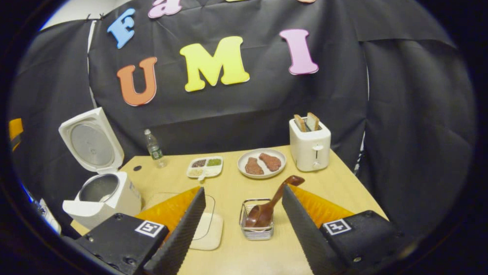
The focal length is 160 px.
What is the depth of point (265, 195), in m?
0.465
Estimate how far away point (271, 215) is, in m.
0.288
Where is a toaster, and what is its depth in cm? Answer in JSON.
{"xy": [311, 142], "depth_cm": 48.6}
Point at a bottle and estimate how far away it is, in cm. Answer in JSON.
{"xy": [154, 150], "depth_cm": 67.4}
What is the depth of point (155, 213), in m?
0.084
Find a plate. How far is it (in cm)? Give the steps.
Pixel: (254, 154)
Edge pixels: (237, 163), (285, 163)
Size in the image = 285 - 237 = 48 px
Actual size ≈ 20.2 cm
Distance from the camera = focal length * actual size / size in the image = 160 * 20.2 / 48 = 67.3 cm
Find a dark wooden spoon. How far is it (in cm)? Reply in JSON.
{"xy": [261, 213], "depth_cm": 29.1}
